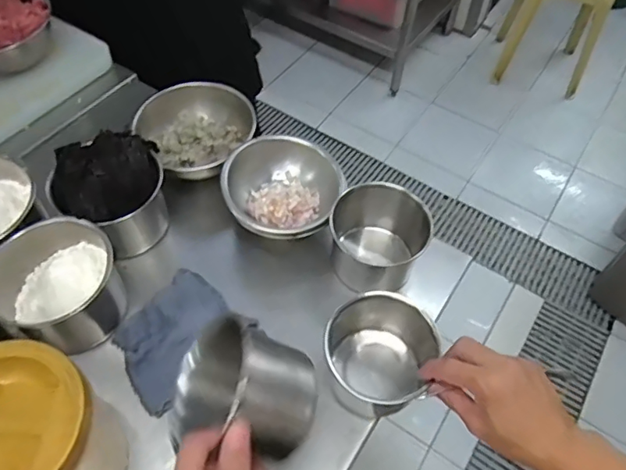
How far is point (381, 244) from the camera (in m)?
0.60
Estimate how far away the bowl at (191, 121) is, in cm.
74.9
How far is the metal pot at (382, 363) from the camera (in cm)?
56.4
